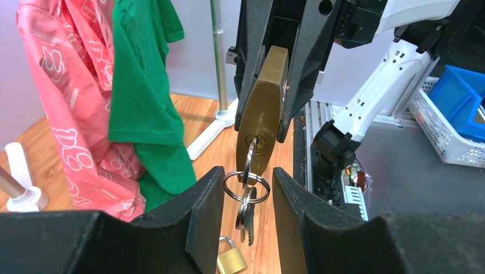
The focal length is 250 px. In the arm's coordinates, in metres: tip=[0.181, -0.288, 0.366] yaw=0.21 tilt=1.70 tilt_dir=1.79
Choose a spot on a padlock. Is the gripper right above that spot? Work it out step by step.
Padlock: at (231, 262)
Spot straight below the gripper: below the image
Offset right in the image ≈ -0.016 m
Offset up in the image ≈ 0.079 m
Image right, in the arm's axes = (cos(yaw), sin(yaw)) = (cos(0.21), sin(0.21)) = (0.978, 0.208)
Image up, in the arm's axes = (-sin(yaw), cos(yaw)) = (-0.208, 0.978)
Move = offset right × image right + offset up × image up = -0.016 × (0.978, 0.208) + 0.079 × (-0.208, 0.978) = (-0.032, 0.074) m
Goal = tip + move = (0.181, -0.288) + (-0.032, 0.074) = (0.149, -0.214) m
Distance to move = √((-0.032)² + 0.074²) = 0.081 m
Lined up (within 0.02 m)? 0.081 ≥ 0.02, so no
